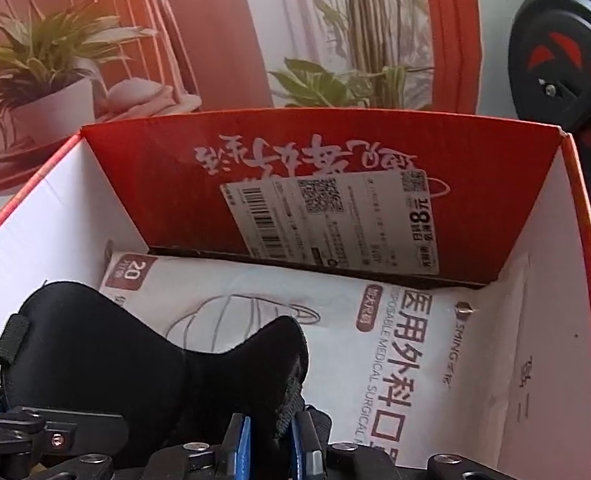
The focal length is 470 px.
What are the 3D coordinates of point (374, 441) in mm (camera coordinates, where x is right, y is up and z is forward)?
(38, -93, 207)

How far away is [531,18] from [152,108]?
2.710 feet

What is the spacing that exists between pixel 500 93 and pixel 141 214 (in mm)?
1124

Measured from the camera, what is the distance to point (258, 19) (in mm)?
669

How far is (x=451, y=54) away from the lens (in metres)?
0.762

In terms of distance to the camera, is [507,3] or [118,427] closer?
[118,427]

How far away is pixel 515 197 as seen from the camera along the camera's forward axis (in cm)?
23.8

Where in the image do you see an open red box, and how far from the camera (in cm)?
(565, 316), 15.9 cm

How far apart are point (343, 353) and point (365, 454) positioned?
0.142 metres

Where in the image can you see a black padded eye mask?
(140, 354)

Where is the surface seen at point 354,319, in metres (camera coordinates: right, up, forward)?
(0.030, -0.040, 0.241)

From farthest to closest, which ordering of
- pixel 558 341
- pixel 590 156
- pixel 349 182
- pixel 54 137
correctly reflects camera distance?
1. pixel 590 156
2. pixel 54 137
3. pixel 349 182
4. pixel 558 341

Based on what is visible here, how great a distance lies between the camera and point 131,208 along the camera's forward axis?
1.130 feet

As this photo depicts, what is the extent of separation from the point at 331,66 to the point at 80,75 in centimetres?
39.4

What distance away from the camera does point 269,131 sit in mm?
265

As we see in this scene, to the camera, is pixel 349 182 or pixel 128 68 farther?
pixel 128 68

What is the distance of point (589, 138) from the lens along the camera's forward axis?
852 millimetres

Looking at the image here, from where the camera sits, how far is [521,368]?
18.5 cm

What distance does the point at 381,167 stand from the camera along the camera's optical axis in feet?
0.841
